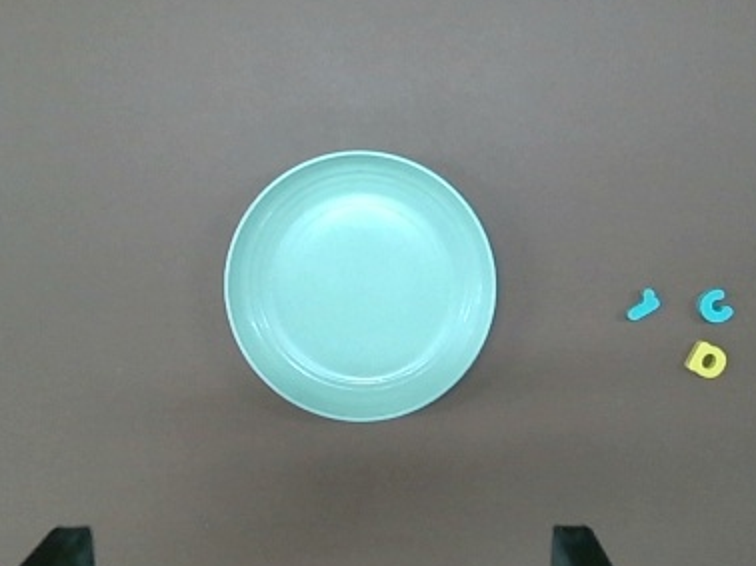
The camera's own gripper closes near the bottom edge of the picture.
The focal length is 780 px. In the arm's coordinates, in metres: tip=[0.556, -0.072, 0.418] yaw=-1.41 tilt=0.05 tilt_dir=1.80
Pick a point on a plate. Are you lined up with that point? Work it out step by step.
Plate: pixel (361, 273)
Spot straight below the gripper: (386, 283)
Offset right in the image ≈ -0.019 m
Offset up in the image ≈ 0.008 m
Image right, in the arm's axes = (cos(yaw), sin(yaw)) = (cos(-1.41), sin(-1.41)) = (0.160, -0.987)
Image up, in the arm's axes = (-sin(yaw), cos(yaw)) = (0.987, 0.160)
Move = offset right × image right + offset up × image up = -0.019 × (0.160, -0.987) + 0.008 × (0.987, 0.160) = (0.005, 0.020) m
New position = tip + move = (0.556, -0.072) + (0.005, 0.020) = (0.561, -0.052) m
Length of the move = √(0.005² + 0.020²) = 0.021 m
Lined up (within 0.02 m)? 0.021 ≥ 0.02, so no
